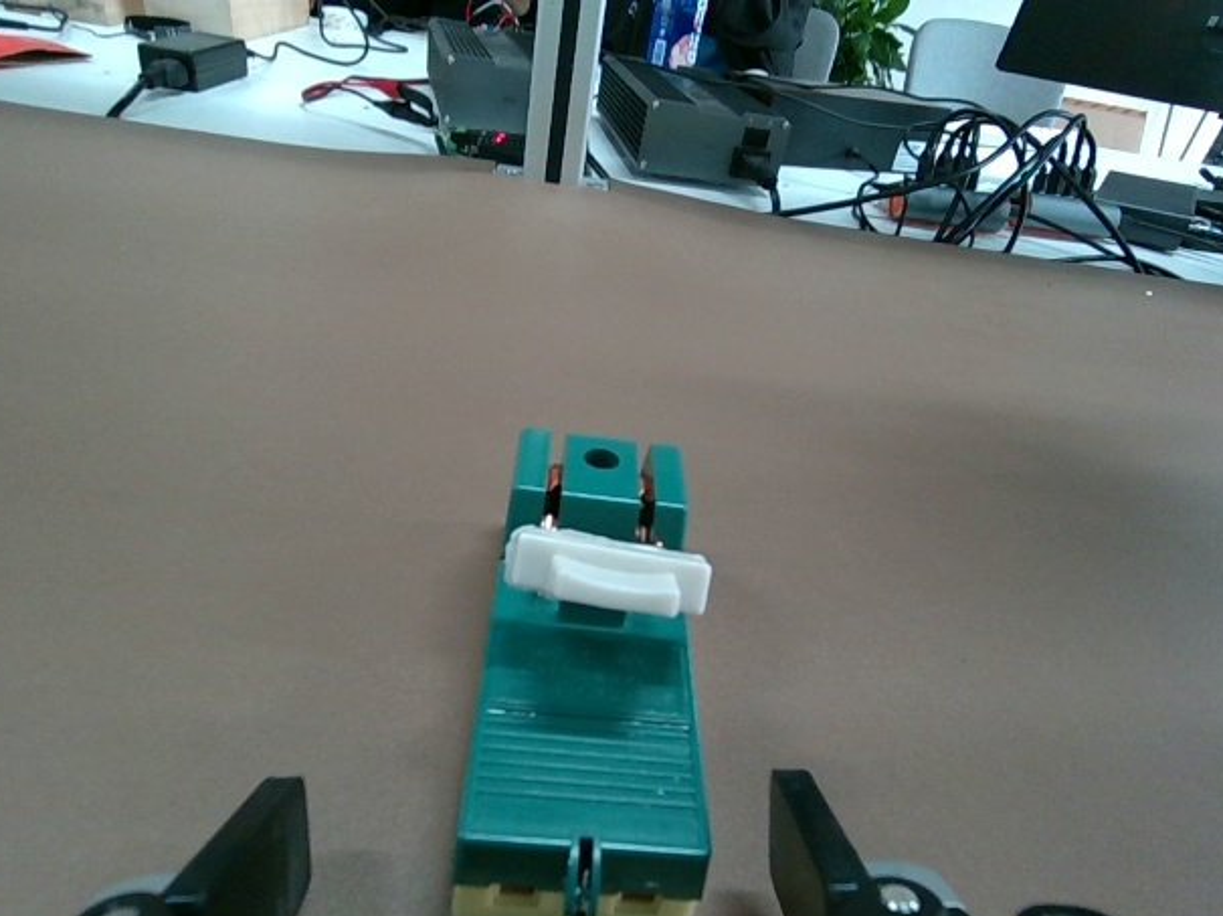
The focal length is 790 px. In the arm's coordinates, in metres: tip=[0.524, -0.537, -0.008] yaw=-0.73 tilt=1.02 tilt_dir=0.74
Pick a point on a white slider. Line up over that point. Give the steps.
White slider: pixel (579, 567)
Going straight down, the gripper lands at: (543, 790)
Gap right in the image ≈ 0.000 m
Gap up in the image ≈ 0.009 m
Image right, in the arm's axes = (cos(yaw), sin(yaw)) = (cos(-0.73), sin(-0.73)) = (0.745, -0.667)
Image up, in the arm's axes = (-sin(yaw), cos(yaw)) = (0.667, 0.745)
Move = gap right × image right + gap up × image up = 0.000 × (0.745, -0.667) + 0.009 × (0.667, 0.745) = (0.006, 0.007) m
Target = tip + move = (0.524, -0.537) + (0.006, 0.007) = (0.530, -0.530) m
Length of the move = √(0.006² + 0.007²) = 0.009 m
Lined up before the move (within 0.02 m)? 0.009 < 0.02, so yes
